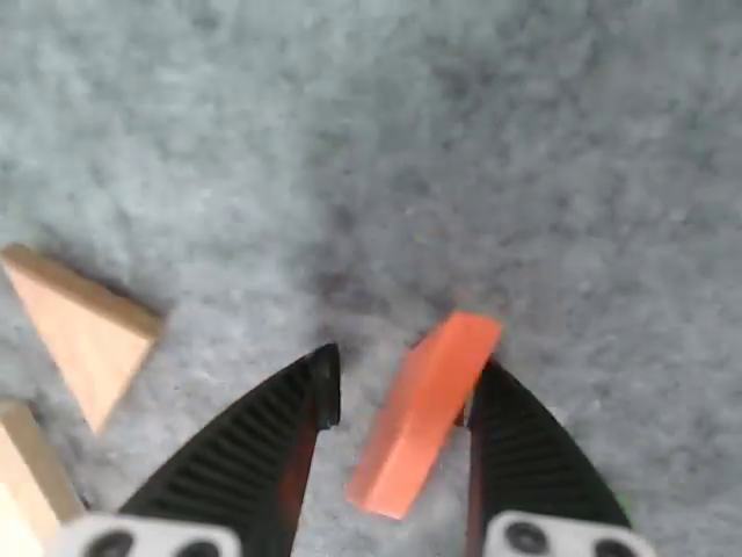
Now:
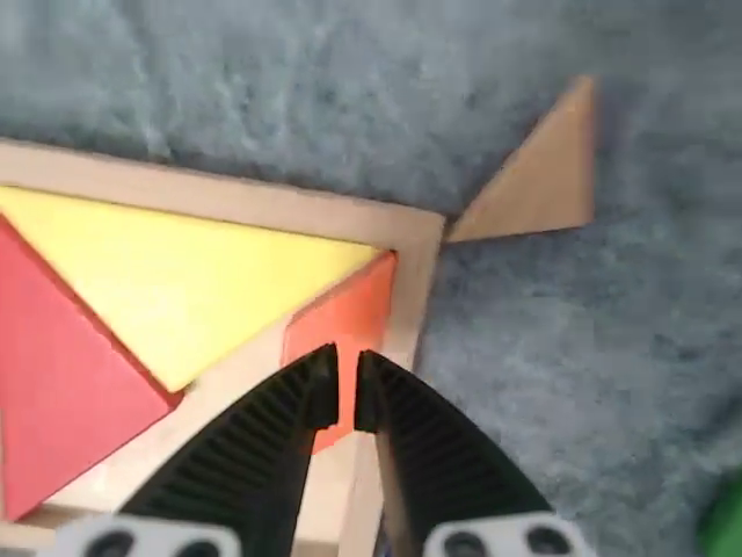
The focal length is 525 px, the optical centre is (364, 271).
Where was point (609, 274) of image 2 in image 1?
[209, 390]
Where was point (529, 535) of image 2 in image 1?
on the gripper
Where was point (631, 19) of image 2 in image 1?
[38, 163]
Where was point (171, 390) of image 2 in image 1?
out of view
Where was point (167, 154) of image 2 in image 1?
out of view
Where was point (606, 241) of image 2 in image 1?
[184, 364]
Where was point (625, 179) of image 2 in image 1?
[155, 305]
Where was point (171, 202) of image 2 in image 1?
out of view
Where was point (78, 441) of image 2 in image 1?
out of view
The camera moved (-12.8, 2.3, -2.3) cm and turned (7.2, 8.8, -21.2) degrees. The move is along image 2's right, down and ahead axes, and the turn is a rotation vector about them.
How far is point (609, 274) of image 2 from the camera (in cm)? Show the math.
Match in image 1: (209, 390)
Lens distortion: small
With the camera's turn undone = (209, 390) rotated by (-7.2, -8.8, 21.2) degrees = (62, 383)
Disparity in x = 62 - 609 = -547 px
Pixels from centre = 62 - 364 = -302 px
Depth = (focal length * move right - pixels from centre * move ahead) / disparity = (525 * (-12.8) - (-302) * (-2.3)) / (-547) = (-6720 - 694.6) / (-547) = -7414.6 / (-547) = 13.6 cm
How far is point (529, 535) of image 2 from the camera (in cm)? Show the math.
Match in image 1: it moves with the camera, so can't triangulate
Estimated depth: about 7.3 cm
